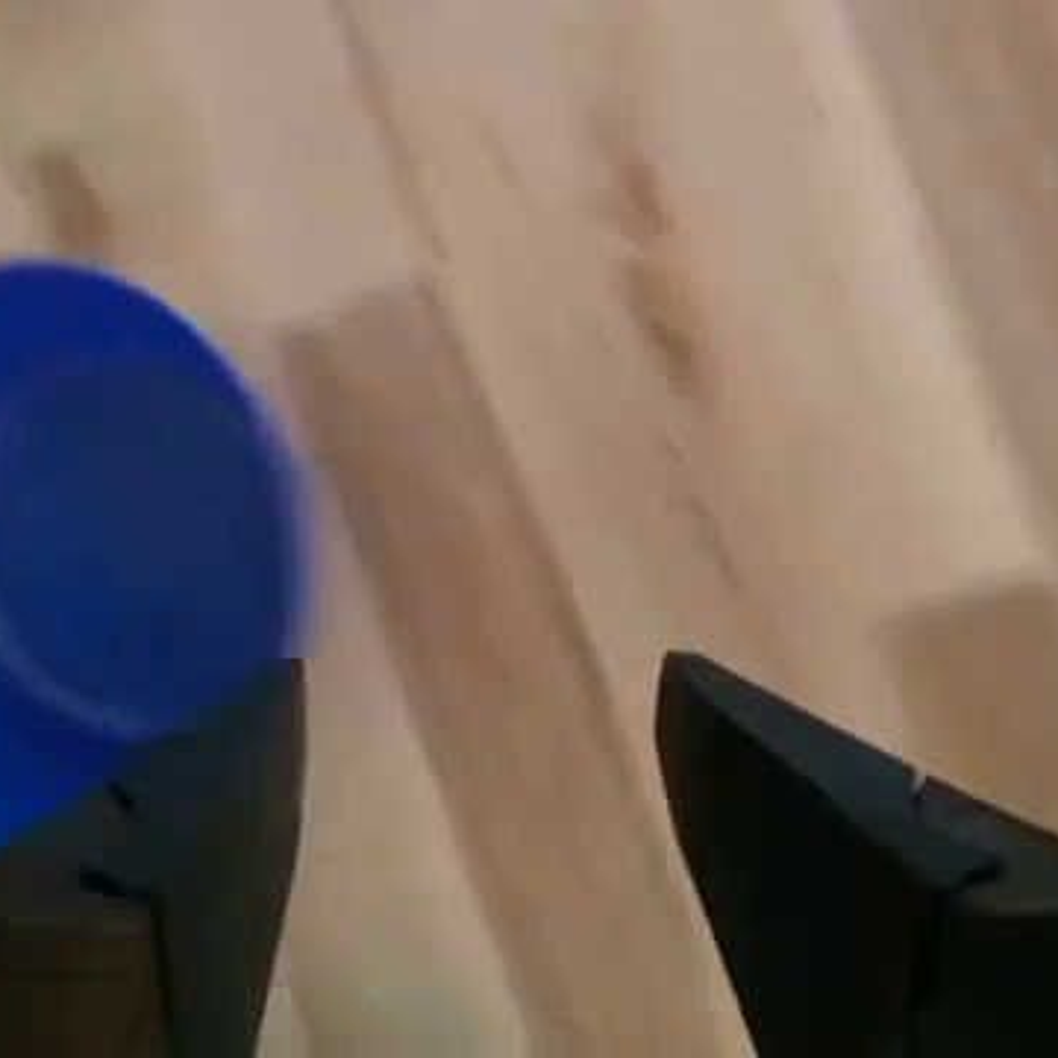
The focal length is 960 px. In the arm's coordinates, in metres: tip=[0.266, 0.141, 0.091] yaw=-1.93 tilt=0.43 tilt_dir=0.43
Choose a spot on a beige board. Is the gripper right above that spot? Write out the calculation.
Beige board: at (759, 312)
Where the gripper would land: (593, 599)
Error right in the image ≈ 0.032 m
Error up in the image ≈ 0.058 m
Image right, in the arm's axes = (cos(yaw), sin(yaw)) = (cos(-1.93), sin(-1.93)) = (-0.352, -0.936)
Image up, in the arm's axes = (-sin(yaw), cos(yaw)) = (0.936, -0.352)
Move = error right · image right + error up · image up = 0.032 · (-0.352, -0.936) + 0.058 · (0.936, -0.352) = (0.043, -0.050) m
New position = tip + move = (0.266, 0.141) + (0.043, -0.050) = (0.309, 0.091) m
Distance to move = √(0.043² + (-0.050)²) = 0.066 m
Lined up (within 0.02 m)? 0.066 ≥ 0.02, so no
